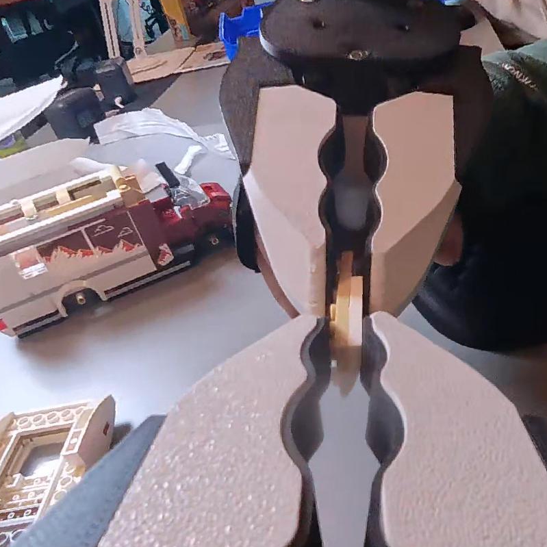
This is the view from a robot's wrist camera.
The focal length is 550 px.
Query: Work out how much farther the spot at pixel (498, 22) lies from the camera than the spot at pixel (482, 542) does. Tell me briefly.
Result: My estimate is 35.1 in.
